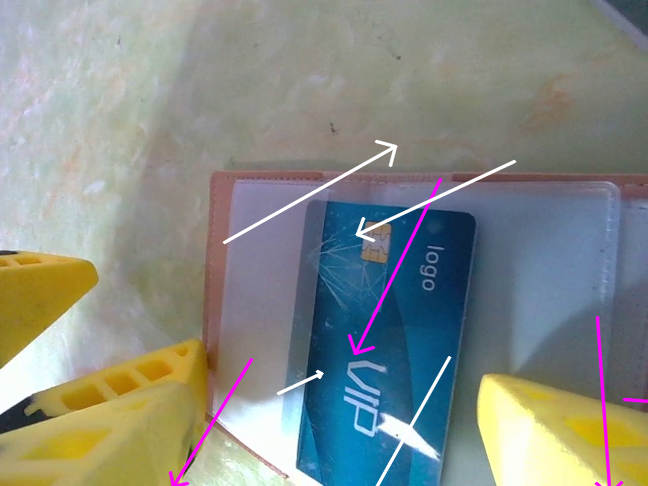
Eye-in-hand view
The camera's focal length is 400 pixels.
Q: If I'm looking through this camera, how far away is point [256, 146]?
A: It's 15.9 cm away.
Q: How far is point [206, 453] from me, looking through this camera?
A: Looks like 16.8 cm.
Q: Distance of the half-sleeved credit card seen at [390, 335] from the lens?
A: It's roughly 11.0 cm from the lens.
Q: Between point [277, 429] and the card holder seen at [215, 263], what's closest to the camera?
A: Point [277, 429].
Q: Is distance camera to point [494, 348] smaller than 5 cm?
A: No.
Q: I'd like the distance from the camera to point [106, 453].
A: It's 6.3 cm away.
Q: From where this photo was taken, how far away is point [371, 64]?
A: 12.7 cm.
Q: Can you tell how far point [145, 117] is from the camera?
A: Approximately 21.3 cm.
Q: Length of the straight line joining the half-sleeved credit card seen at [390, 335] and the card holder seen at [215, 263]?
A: About 8.8 cm apart.
